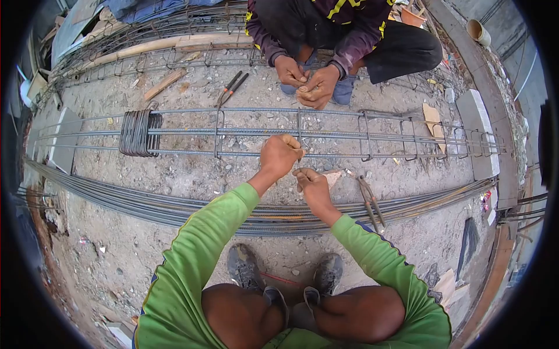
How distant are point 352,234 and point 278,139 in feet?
0.888

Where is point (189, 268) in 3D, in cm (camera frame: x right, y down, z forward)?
(-13.6, 18.3, 19.8)

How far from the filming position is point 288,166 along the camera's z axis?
372 millimetres

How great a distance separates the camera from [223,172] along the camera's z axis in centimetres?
62.3

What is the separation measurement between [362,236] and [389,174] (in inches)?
16.82

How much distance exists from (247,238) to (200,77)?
0.725m

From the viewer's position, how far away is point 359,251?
0.322 m

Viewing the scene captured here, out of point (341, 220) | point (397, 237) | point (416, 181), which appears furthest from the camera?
point (416, 181)

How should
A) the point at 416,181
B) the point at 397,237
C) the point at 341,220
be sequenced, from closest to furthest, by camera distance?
the point at 341,220, the point at 397,237, the point at 416,181

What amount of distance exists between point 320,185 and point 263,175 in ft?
0.484

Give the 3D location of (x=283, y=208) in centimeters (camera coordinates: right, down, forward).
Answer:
(1.4, 21.7, 60.4)

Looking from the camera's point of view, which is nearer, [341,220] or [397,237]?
[341,220]

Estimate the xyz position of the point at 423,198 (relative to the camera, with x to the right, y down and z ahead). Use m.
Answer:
(0.654, 0.237, 0.592)

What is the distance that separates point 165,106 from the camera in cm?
69.2

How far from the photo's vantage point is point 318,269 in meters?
0.489

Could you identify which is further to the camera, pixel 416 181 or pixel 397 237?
pixel 416 181

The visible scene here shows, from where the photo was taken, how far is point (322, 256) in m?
0.538

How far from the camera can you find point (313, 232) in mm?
576

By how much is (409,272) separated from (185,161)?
30.04 inches

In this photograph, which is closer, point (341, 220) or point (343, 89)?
point (341, 220)

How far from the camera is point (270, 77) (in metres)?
0.771

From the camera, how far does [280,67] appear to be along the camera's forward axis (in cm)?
48.1

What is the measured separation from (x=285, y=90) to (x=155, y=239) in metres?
0.830
